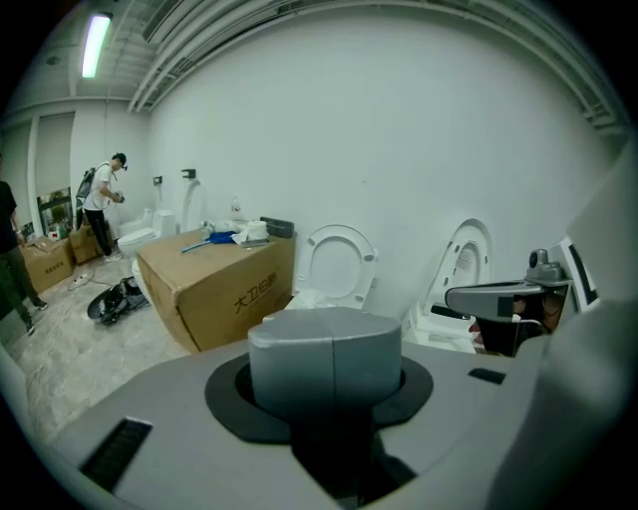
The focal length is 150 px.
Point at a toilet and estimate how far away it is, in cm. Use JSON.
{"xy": [337, 261], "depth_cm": 69.8}
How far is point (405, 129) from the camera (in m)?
0.62
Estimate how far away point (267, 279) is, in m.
0.84
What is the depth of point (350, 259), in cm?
67.4
